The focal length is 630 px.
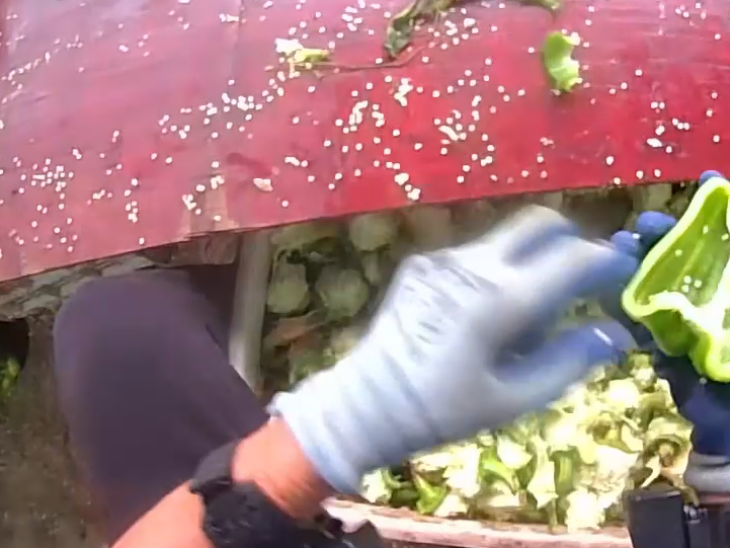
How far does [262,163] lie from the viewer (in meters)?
0.443

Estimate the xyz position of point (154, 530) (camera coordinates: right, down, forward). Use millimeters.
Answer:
(-103, 109, 257)

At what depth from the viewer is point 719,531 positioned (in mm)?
267

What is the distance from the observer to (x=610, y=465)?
1.501 ft

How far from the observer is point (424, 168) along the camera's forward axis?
1.395 feet

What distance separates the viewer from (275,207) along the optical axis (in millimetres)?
435

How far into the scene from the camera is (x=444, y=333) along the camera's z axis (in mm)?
235

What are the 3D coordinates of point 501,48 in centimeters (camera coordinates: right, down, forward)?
(9.2, -16.8, 43.4)

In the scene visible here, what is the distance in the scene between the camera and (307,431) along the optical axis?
24.9cm

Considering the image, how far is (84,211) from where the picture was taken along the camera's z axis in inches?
18.15

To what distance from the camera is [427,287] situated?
25.2 centimetres

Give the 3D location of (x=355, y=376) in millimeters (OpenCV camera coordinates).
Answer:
(-4, 42, 258)
